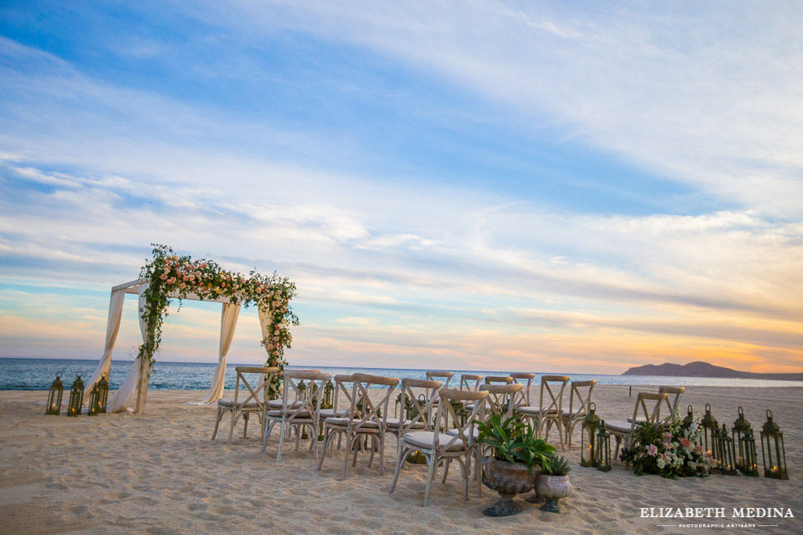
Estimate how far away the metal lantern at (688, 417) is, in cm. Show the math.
Opposite edges: (691, 405), (683, 428)
Actual span ≈ 29.0 cm
Span in pixels = sqrt((691 - 683)^2 + (428 - 405)^2) = 24 px
Focal length ≈ 460 px
Depth = focal length * actual span / span in pixels = 460 * 29.0 / 24 = 555.8 cm
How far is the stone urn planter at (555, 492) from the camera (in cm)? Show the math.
Opposite edges: (553, 475), (553, 512)
Actual span ≈ 30.0 cm
Span in pixels = 512 - 475 = 37 px
Depth = focal length * actual span / span in pixels = 460 * 30.0 / 37 = 373.0 cm
